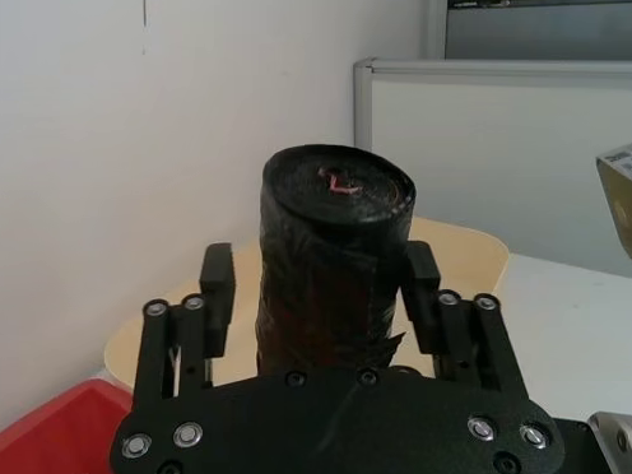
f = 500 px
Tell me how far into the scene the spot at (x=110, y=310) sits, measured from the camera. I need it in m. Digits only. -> 0.47
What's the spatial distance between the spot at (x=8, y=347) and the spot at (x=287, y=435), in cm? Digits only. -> 38
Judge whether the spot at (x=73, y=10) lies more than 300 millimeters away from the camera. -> Yep.
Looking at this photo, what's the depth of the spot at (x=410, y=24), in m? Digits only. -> 0.87
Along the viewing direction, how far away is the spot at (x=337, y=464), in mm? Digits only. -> 93
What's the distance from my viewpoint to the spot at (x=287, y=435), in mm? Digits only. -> 98
